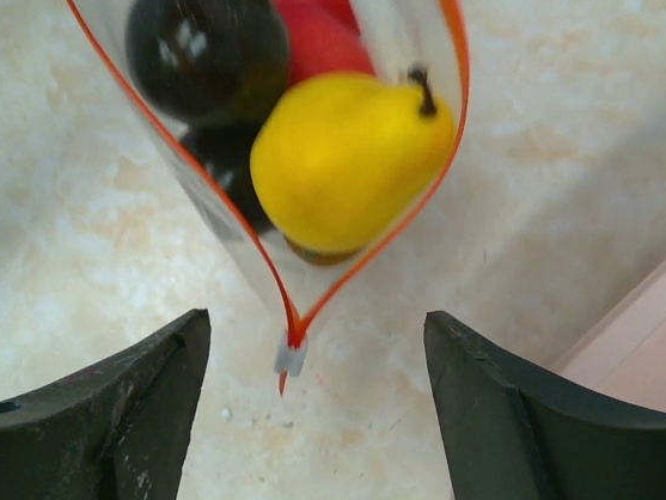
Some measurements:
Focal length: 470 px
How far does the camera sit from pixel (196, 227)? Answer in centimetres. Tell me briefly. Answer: Maybe 35.4 centimeters.
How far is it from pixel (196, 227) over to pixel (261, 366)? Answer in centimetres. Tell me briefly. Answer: Roughly 11.6 centimeters in a straight line.
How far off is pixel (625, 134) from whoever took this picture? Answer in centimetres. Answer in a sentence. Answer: The depth is 33.6 centimeters.
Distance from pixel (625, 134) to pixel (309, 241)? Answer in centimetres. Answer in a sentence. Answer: It comes to 28.2 centimeters.
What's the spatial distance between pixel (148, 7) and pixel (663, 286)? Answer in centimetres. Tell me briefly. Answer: Just about 20.5 centimeters.
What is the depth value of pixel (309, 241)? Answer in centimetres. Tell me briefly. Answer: About 18.0 centimeters from the camera.
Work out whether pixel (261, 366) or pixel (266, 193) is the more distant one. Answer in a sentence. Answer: That's pixel (261, 366).
